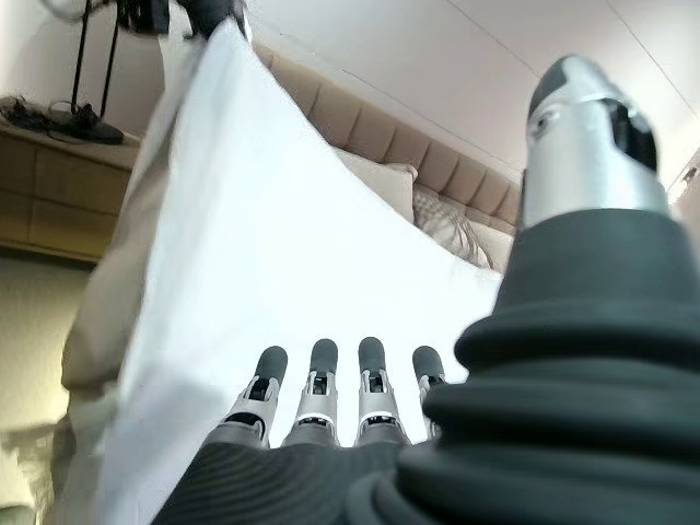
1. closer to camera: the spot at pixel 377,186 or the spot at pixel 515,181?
the spot at pixel 377,186
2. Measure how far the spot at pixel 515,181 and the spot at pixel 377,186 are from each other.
3.4 feet
